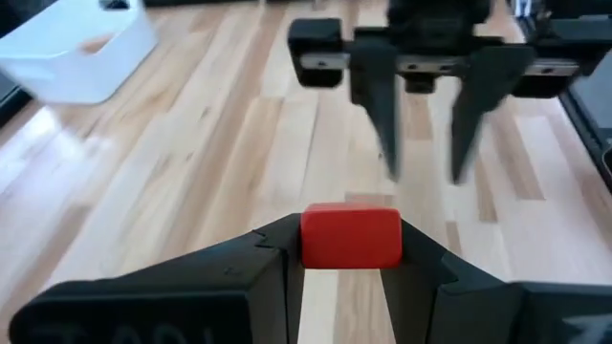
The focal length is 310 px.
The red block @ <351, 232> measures 1.7 cm across.
